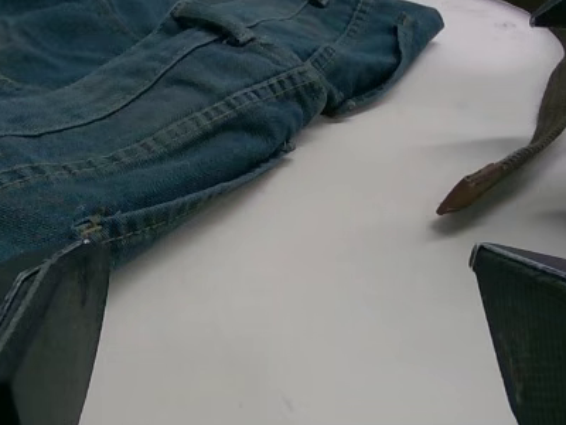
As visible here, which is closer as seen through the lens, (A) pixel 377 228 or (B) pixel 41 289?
(B) pixel 41 289

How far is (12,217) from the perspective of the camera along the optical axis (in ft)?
0.64

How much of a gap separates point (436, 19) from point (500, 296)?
0.39 m

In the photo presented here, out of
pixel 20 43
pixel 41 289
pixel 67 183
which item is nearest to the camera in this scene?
pixel 41 289

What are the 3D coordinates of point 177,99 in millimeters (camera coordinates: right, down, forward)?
(-53, -55, 276)

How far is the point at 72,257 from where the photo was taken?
3.14 inches

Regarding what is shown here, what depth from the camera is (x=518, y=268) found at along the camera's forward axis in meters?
0.09

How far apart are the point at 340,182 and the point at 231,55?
89 mm

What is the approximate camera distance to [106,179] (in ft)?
0.73

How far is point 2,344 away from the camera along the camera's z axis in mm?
58

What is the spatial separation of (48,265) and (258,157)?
21.1 cm

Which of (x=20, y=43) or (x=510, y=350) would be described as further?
(x=20, y=43)

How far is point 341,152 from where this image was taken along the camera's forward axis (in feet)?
1.07

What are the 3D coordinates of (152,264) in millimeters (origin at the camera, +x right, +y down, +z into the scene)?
(-57, 22, 237)

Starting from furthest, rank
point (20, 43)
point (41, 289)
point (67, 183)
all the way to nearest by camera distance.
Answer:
point (20, 43), point (67, 183), point (41, 289)

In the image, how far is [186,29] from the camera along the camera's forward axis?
327mm

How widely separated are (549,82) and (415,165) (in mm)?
159

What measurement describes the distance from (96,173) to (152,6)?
8.18 inches

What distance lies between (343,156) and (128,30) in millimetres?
168

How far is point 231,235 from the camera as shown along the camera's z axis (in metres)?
0.26

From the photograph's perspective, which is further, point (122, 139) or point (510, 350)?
point (122, 139)

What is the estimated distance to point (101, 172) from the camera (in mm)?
225

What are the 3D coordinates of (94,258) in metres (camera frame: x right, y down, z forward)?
(-0.032, 0.008, 0.090)
